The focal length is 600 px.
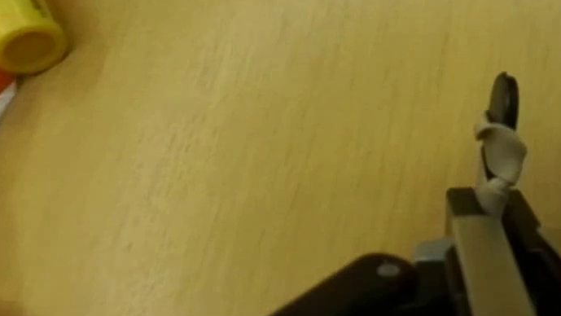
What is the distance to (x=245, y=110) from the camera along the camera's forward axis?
303 mm

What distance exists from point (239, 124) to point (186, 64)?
5.3 centimetres

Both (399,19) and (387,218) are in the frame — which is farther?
(399,19)

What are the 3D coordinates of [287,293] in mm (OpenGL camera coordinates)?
(4, -57, -257)

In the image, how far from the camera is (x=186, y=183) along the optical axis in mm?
299

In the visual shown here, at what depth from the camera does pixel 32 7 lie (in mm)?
345

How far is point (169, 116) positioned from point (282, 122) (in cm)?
6.4

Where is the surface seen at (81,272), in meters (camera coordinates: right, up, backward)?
(-0.093, -0.054, -0.304)

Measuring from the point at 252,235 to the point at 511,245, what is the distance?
5.83 inches

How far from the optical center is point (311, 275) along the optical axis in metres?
0.256

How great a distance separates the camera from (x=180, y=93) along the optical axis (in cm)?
32.4

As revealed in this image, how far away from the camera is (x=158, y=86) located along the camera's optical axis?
33.1 cm

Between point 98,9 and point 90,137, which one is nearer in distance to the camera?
point 90,137

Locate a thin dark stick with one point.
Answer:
[506, 100]

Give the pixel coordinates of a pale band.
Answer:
(504,153)

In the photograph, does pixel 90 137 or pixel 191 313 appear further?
pixel 90 137

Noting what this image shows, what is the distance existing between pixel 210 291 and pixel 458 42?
0.159 m

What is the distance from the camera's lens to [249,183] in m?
0.285

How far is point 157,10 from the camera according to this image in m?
0.354
